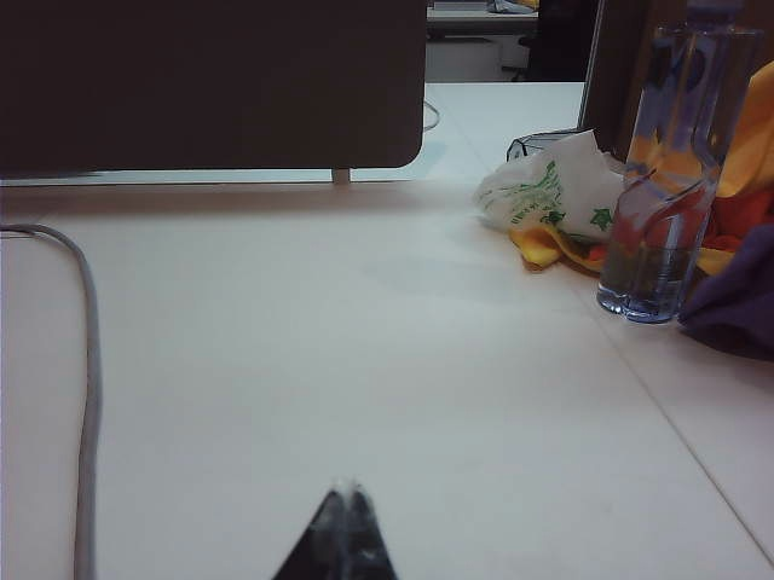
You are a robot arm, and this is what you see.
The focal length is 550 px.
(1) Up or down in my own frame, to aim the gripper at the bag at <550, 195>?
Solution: down
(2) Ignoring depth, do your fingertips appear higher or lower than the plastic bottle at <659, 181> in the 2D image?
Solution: lower
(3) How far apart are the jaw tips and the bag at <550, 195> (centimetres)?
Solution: about 42.4 cm
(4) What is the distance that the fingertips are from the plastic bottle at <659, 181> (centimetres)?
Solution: about 33.6 cm
